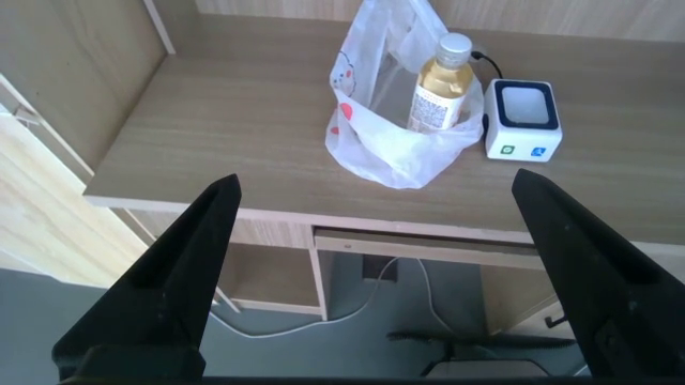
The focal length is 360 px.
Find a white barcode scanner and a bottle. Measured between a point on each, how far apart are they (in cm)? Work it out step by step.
White barcode scanner: pixel (521, 124), depth ~ 49.5 cm
Bottle: pixel (445, 75), depth ~ 41.7 cm
Offset in the image plane ~ 13.5 cm
Depth offset = 49.5 - 41.7 = 7.8 cm
Distance = sqrt(offset in the image plane**2 + depth offset**2) = sqrt(13.5**2 + 7.8**2) = 15.6 cm
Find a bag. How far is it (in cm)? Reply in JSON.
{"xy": [398, 156], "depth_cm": 45.2}
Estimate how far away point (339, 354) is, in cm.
102.1
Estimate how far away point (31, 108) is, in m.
0.43
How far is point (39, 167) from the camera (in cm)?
51.2
